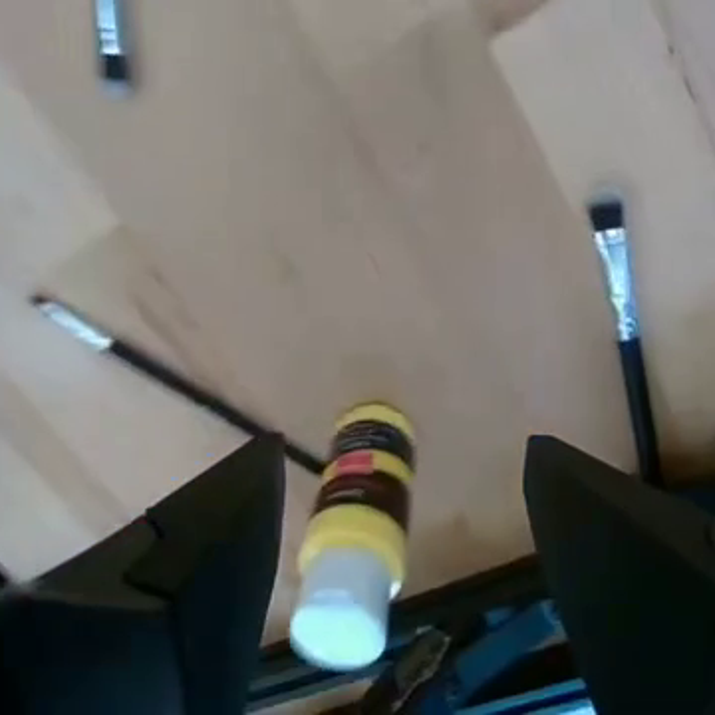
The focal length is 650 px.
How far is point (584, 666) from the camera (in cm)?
8.6
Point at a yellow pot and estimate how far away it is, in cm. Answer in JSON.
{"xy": [358, 527], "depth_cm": 19.8}
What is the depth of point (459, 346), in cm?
24.2
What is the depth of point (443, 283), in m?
0.23
